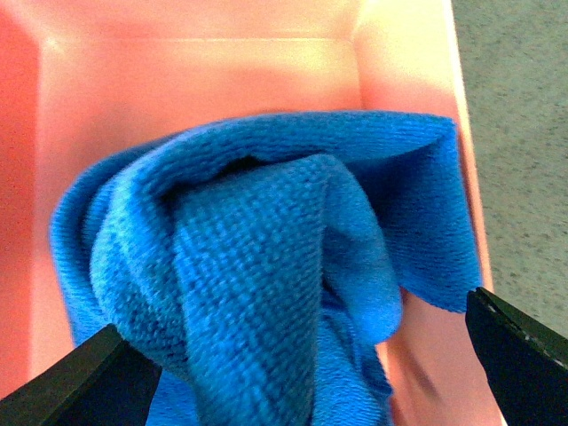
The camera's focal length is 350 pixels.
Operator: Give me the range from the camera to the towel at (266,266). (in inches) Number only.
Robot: 2.6
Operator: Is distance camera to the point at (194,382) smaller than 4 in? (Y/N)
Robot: Y
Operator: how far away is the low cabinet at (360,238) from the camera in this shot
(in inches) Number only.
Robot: low cabinet not found
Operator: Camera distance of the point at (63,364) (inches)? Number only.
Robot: 2.7
